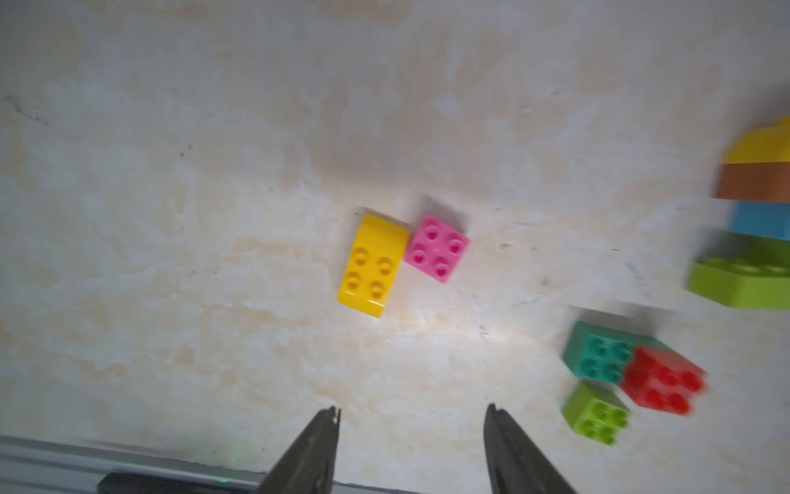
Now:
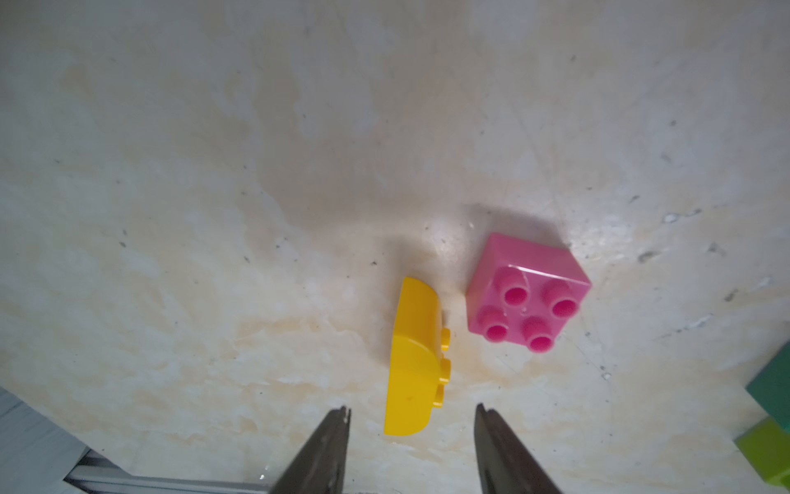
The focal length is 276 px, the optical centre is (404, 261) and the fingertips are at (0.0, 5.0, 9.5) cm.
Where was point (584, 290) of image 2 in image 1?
[467, 242]
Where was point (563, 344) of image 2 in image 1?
[459, 302]
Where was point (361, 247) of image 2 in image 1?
[351, 200]
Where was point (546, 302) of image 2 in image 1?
[448, 243]
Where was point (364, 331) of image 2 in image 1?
[333, 266]
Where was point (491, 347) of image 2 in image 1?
[416, 296]
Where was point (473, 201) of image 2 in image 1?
[420, 190]
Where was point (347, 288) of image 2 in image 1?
[332, 228]
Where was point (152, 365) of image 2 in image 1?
[128, 267]
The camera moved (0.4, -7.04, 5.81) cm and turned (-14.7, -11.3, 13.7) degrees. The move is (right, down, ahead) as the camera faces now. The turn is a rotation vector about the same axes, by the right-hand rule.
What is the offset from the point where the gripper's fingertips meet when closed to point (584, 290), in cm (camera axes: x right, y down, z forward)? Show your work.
In image 1: (467, 242)
Lens distortion: small
With the camera's turn undone = (467, 242) rotated by (14.7, 11.3, -13.7) degrees = (517, 141)
Disparity in y = 141 - 290 = -149 px
Pixels from centre = 141 - 261 = -120 px
Depth = (focal length × move down - pixels from centre × move ahead) / disparity = (276 × (-7.04) - (-120) × 5.81) / (-149) = (-1943.04 - (-697.2)) / (-149) = -1245.84 / (-149) = 8.4 cm
Right of the camera = (x - centre x) × depth / focal length = (584 - 404) × 8.4 / 276 = 5.5 cm
Down from the camera = (y - centre y) × depth / focal length = (290 - 261) × 8.4 / 276 = 0.9 cm
From the fingertips = (right, down, depth) - fingertips = (5.5, 0.9, 8.4) - (0.0, 5.0, 9.5) = (5.5, -4.1, -1.1) cm
If I closed now, would that point be between the fingertips? no
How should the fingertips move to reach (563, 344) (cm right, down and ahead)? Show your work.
In image 1: (459, 302)
Lens distortion: small
With the camera's turn undone = (459, 302) rotated by (14.7, 11.3, -13.7) degrees = (519, 210)
Disparity in y = 210 - 344 = -134 px
Pixels from centre = 210 - 261 = -51 px
Depth = (focal length × move down - pixels from centre × move ahead) / disparity = (276 × (-7.04) - (-51) × 5.81) / (-134) = (-1943.04 - (-296.31)) / (-134) = -1646.73 / (-134) = 12.3 cm
Right of the camera ≈ 7.1 cm
Down from the camera ≈ 3.4 cm
From the fingertips = (right, down, depth) - fingertips = (7.1, 3.4, 12.3) - (0.0, 5.0, 9.5) = (7.1, -1.6, 2.8) cm
If I closed now, would that point be between the fingertips? no
